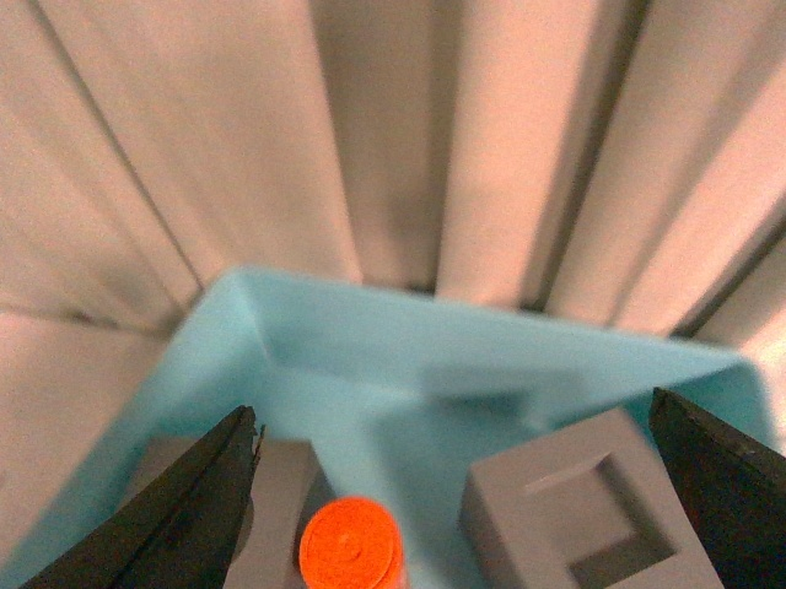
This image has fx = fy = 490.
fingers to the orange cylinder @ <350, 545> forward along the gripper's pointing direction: 55 millimeters
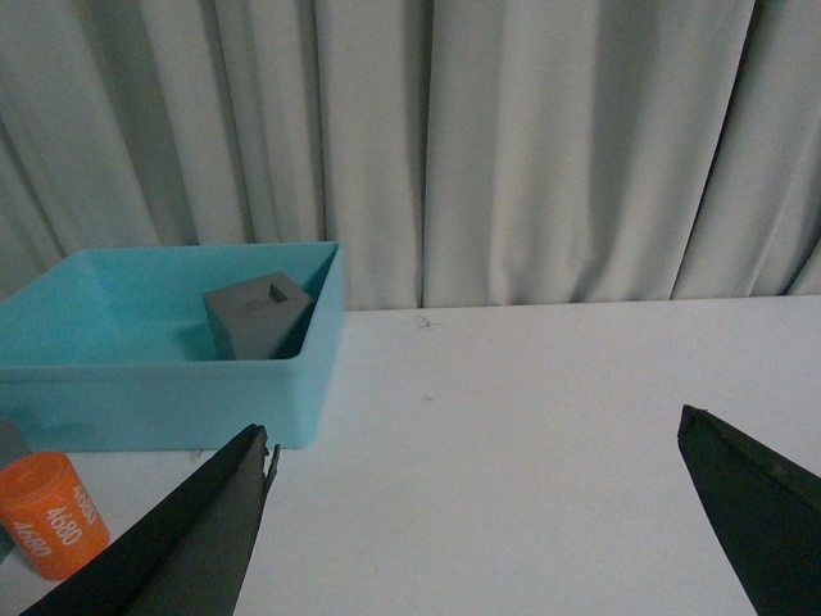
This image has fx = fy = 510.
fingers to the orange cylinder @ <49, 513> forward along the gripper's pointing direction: 142 millimeters
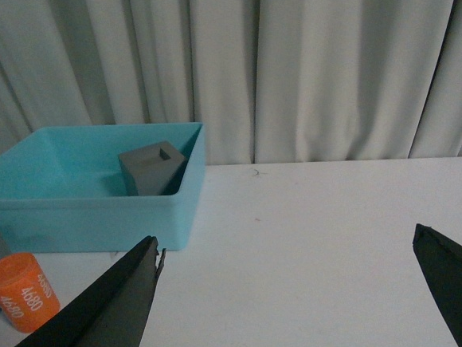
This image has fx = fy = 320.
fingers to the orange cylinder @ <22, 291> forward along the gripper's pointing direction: 142 millimeters
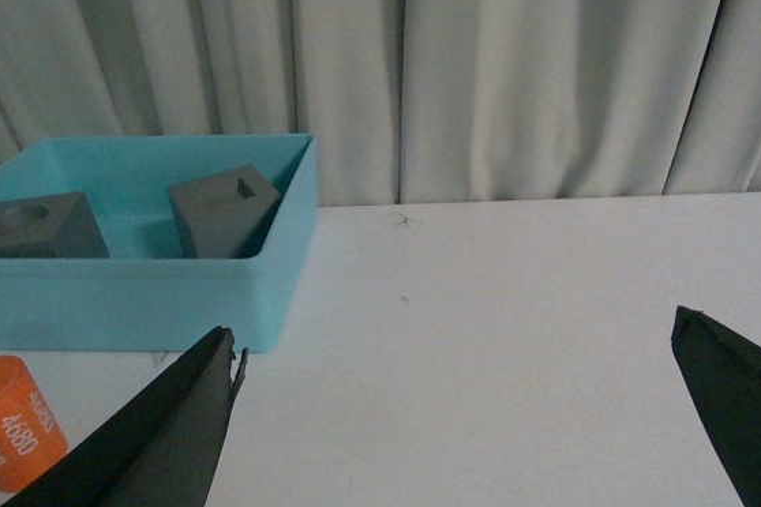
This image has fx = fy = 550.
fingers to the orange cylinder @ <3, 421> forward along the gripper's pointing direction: 142 millimeters
